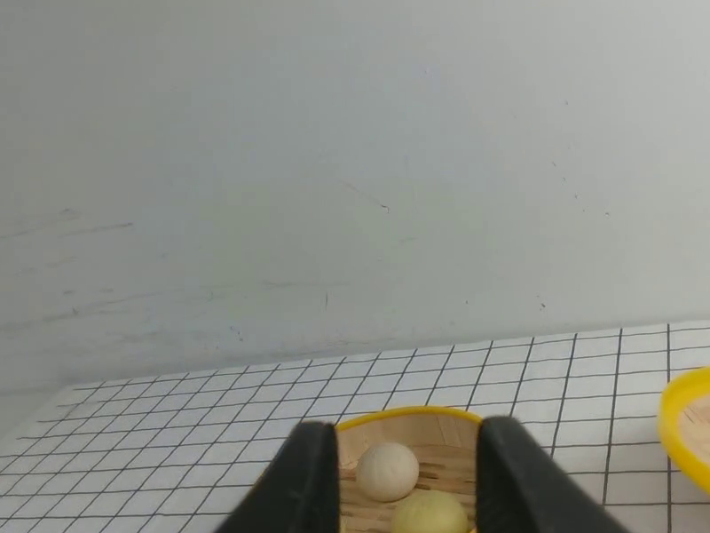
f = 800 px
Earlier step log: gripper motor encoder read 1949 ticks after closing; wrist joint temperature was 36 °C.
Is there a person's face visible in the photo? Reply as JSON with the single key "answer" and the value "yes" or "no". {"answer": "no"}
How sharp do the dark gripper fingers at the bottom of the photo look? They look blurry and out of focus.
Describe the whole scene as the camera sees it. A white surface marked with a grid of dark lines sits in front of a plain, pale wall with a few scuffs. On it is a round, yellow-rimmed container with a brown inside, holding a pale rounded object and a yellowish-green one, and part of another yellow-rimmed item shows at the right edge. Two dark, blurry gripper fingers reach in from the bottom.
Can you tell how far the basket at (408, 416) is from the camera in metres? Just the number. 0.708
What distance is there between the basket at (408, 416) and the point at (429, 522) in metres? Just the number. 0.143
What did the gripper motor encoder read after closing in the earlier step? The gripper motor encoder read 1949 ticks.
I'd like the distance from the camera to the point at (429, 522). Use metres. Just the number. 0.575
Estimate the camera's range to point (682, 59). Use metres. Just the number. 0.744
